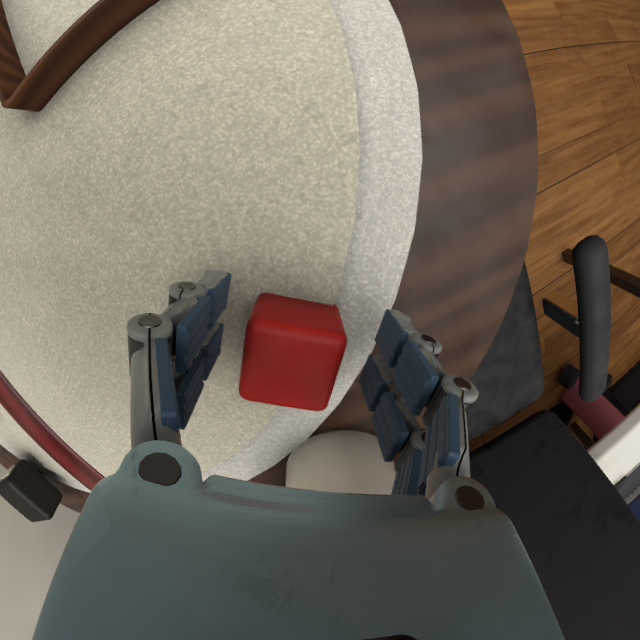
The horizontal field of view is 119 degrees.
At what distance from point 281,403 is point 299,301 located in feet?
0.195

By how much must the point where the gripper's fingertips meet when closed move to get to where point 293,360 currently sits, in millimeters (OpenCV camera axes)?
(-4, 8, 6)

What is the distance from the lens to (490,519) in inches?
1.84

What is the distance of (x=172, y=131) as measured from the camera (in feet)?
0.450

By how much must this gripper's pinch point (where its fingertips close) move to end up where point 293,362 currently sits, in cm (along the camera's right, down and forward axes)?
(-0.4, 0.9, 0.6)

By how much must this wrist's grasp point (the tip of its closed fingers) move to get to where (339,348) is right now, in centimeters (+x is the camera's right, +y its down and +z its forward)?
(1.9, 0.1, 0.5)

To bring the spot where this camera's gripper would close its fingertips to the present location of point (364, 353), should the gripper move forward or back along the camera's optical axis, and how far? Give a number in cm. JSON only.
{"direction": "forward", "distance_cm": 6.3}

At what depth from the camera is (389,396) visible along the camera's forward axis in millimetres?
136

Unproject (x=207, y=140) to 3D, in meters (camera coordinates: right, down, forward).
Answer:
(-0.062, -0.098, 0.142)

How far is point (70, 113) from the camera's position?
120mm

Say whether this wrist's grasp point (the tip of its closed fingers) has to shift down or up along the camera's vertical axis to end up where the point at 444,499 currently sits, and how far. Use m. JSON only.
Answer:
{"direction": "down", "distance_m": 0.025}

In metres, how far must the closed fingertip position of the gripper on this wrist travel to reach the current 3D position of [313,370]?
0.017

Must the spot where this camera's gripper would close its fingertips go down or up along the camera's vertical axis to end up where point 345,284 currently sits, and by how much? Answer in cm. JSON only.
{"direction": "up", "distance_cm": 3.4}

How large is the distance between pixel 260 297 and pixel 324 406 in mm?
71

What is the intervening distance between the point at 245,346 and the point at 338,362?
4.8 centimetres

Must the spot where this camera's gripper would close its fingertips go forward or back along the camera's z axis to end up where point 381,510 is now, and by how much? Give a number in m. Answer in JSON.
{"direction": "back", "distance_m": 0.098}

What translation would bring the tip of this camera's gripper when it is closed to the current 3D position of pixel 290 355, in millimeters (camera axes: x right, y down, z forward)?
(-5, 5, 4)

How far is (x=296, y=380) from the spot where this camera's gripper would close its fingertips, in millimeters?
22

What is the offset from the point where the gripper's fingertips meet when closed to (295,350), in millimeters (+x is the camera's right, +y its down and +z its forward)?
(-2, 2, 3)

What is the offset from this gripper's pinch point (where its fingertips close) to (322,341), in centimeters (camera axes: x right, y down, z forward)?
(1.1, -0.2, 0.2)
